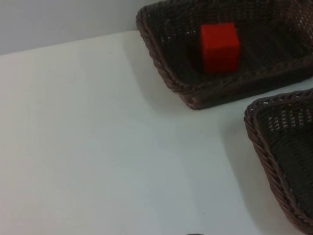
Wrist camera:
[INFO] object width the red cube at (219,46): 5 centimetres
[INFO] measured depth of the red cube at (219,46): 53 centimetres
